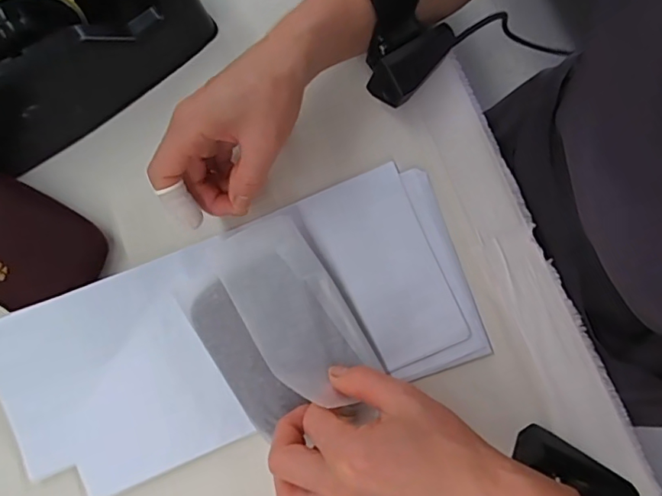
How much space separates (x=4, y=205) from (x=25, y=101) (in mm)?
77

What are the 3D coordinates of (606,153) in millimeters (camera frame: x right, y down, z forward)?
(151, -52, 272)

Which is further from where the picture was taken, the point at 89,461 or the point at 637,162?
the point at 89,461

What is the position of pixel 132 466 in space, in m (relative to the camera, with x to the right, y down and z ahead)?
(-0.135, 0.149, 0.336)

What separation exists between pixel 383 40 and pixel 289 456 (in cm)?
27.5

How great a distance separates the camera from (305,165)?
0.386 meters

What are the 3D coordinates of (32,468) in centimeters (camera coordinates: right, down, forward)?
(-20.2, 15.0, 33.4)

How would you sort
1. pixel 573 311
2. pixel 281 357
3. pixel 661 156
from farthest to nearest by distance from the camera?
pixel 573 311, pixel 281 357, pixel 661 156

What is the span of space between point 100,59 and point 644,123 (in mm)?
334

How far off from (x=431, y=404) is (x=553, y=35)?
0.420m

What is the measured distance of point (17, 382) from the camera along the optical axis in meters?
0.336

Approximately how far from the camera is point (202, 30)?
0.379 m

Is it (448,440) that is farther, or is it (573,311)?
(573,311)

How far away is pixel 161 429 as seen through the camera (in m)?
0.342

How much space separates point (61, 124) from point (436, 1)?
0.284 meters

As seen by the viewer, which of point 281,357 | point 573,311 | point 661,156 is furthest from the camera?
point 573,311

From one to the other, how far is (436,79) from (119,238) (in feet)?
0.883

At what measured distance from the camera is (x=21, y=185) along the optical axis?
1.173 ft

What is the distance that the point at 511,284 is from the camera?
363 millimetres

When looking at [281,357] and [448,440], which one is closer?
[448,440]

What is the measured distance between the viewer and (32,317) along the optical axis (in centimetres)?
33.5

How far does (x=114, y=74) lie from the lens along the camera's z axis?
0.355 meters

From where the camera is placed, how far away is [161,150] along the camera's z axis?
0.299 metres
